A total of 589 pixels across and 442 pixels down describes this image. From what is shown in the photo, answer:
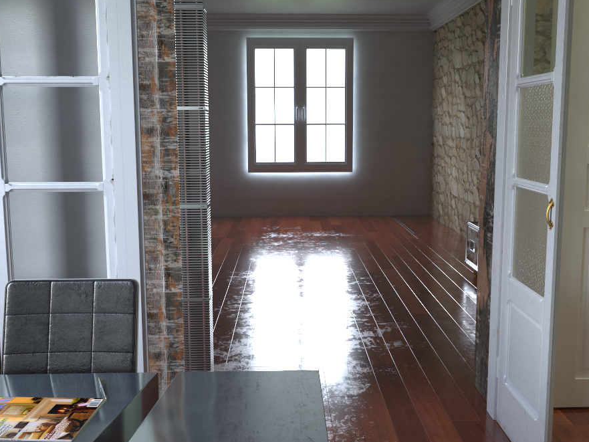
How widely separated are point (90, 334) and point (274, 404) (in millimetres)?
690

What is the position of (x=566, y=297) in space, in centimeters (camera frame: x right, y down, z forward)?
(133, 37, 288)

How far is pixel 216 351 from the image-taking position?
3.77m

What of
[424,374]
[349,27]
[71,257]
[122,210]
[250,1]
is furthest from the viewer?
[349,27]

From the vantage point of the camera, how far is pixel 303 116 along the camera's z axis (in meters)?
8.71

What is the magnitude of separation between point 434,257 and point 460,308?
1.77m

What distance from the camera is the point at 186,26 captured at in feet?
7.60

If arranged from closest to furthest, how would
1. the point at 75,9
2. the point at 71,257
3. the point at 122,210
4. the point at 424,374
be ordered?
the point at 122,210 → the point at 75,9 → the point at 71,257 → the point at 424,374

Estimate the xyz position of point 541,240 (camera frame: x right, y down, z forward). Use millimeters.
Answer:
(988, 77, 2359)

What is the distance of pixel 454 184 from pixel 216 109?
3668 mm

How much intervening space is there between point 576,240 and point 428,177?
249 inches

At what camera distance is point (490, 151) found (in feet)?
9.59

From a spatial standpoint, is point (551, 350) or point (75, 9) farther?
point (75, 9)

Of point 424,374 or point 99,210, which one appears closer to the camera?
point 99,210

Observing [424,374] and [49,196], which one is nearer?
[49,196]

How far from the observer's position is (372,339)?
3.96 m

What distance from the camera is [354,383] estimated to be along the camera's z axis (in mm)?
3301

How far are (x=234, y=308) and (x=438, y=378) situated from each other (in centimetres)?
181

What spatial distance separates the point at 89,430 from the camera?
5.00 feet

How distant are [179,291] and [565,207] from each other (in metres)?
1.84

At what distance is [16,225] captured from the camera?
2.84 metres

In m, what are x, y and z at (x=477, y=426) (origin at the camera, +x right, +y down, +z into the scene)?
(0.86, 0.97, 2.83)

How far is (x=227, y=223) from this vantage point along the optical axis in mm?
8532
